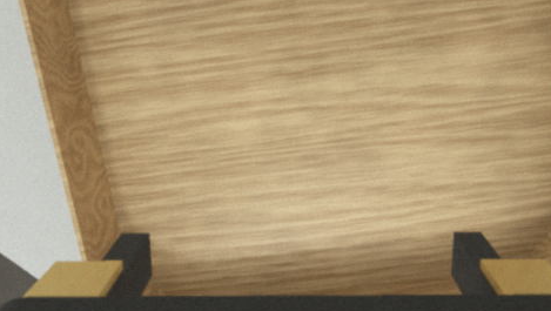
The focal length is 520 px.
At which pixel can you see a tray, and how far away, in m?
[320,54], 0.308 m

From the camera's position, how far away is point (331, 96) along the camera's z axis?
0.315 m

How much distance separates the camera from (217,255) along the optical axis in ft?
1.161

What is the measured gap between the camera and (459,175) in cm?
32.1

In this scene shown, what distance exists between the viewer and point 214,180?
33.9 cm

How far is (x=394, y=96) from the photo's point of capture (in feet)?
1.020

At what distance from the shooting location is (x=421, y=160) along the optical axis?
321mm

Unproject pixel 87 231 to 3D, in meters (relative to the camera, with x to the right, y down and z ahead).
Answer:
(-0.108, 0.043, 0.315)

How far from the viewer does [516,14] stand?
0.290 metres

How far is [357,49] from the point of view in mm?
305
